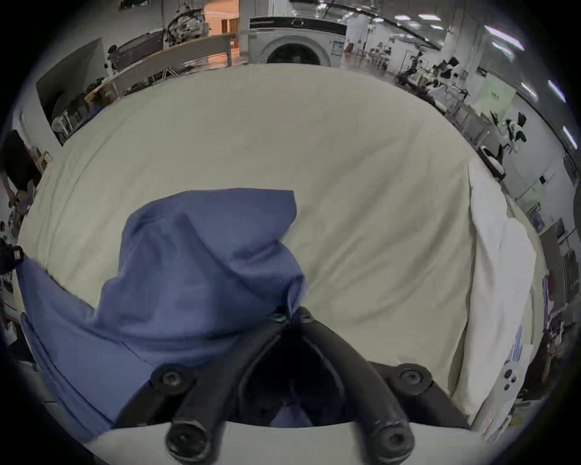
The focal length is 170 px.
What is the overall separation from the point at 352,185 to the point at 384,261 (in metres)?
0.08

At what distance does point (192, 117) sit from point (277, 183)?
208 millimetres

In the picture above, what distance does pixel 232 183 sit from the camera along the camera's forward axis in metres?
0.15

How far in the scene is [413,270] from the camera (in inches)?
4.66

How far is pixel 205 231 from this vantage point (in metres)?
0.17

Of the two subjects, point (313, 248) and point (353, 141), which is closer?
point (313, 248)

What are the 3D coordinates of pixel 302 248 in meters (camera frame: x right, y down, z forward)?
(0.009, 0.012, 0.126)

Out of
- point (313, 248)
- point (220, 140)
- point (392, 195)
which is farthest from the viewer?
point (220, 140)

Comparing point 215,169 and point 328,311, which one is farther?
point 215,169

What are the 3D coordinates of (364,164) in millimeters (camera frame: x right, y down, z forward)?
(81, -74, 167)

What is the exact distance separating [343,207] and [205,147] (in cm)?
16.5

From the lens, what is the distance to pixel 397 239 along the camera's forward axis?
0.427 feet

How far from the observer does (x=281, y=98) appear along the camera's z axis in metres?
0.23

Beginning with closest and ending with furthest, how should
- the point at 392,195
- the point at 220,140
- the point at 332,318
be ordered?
the point at 332,318 → the point at 392,195 → the point at 220,140

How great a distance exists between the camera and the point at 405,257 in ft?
0.40

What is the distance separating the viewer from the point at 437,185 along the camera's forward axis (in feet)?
0.55

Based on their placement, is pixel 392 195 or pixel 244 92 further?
pixel 244 92

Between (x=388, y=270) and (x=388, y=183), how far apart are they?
0.09 meters

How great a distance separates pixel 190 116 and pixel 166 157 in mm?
105

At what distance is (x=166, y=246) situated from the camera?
171mm

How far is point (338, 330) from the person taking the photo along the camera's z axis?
0.327ft

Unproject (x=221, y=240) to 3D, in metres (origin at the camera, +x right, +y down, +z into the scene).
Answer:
(-0.073, 0.008, 0.173)

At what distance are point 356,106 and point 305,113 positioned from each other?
11.8cm
